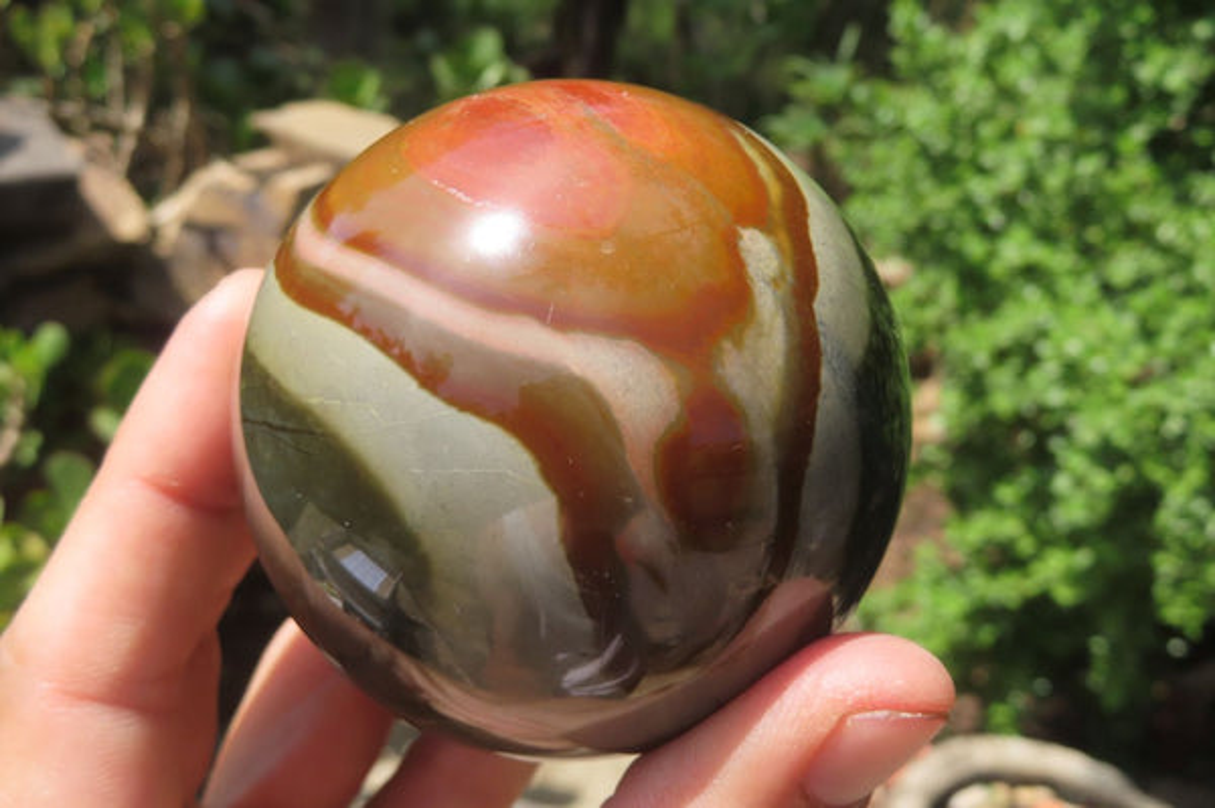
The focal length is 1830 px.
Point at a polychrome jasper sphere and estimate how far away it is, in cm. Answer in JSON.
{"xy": [568, 416], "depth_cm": 17.1}
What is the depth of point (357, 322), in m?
0.174
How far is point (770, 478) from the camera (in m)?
0.174
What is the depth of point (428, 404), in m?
0.172
